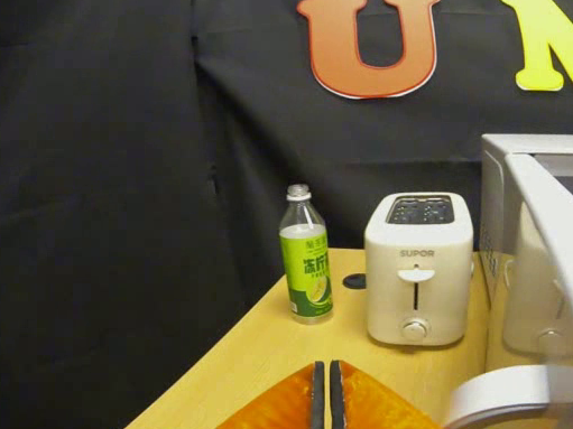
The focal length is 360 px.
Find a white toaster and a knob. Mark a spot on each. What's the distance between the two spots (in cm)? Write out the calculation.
White toaster: pixel (418, 226), depth: about 37.2 cm
Knob: pixel (414, 329), depth: about 36.7 cm
Gap in the image plane: about 12.9 cm
Depth gap = 37.2 - 36.7 = 0.5 cm
Straight-line distance = sqrt(gap in the image plane^2 + depth gap^2) = sqrt(12.9^2 + 0.5^2) = 12.9 cm
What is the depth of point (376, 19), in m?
0.645
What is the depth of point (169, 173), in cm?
66.3
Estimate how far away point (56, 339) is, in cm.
47.2
